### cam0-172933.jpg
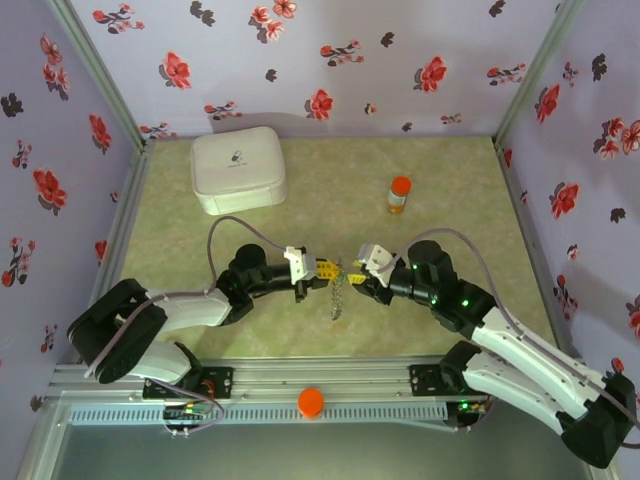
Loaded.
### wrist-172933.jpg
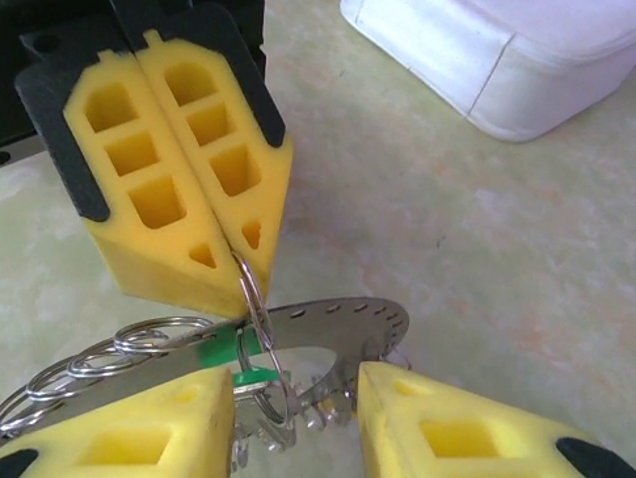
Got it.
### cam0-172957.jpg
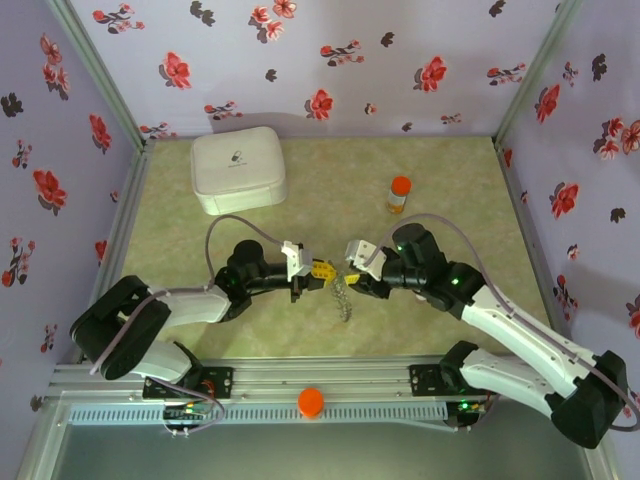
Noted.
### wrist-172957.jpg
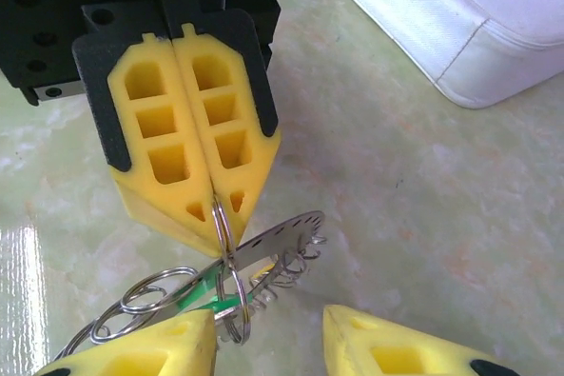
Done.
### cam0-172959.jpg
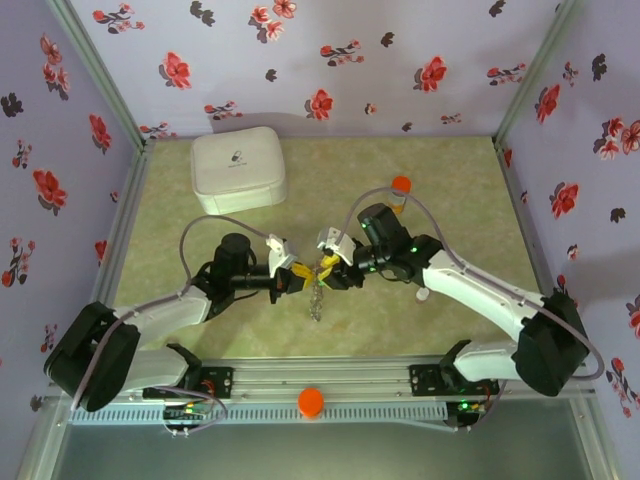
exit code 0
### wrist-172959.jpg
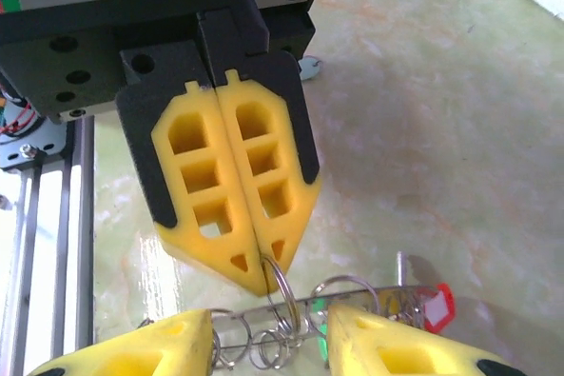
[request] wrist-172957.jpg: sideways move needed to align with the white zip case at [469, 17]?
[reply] 19.6 cm to the right.
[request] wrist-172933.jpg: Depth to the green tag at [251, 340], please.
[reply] 11.2 cm.
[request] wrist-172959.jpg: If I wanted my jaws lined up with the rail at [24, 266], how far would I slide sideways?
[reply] 19.5 cm to the left.
